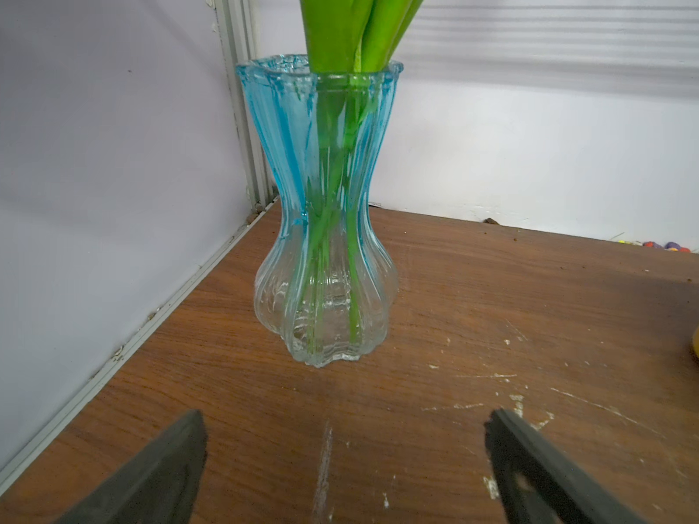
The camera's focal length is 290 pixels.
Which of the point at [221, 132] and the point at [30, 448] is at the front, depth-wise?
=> It looks like the point at [30, 448] is nearer.
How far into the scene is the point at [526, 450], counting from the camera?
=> About 0.075m from the camera.
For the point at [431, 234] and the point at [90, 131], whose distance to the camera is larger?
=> The point at [431, 234] is further away.
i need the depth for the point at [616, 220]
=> That's 0.412m.
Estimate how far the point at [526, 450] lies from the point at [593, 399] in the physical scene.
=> About 0.216m apart.
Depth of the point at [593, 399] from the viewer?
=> 0.230m from the camera.
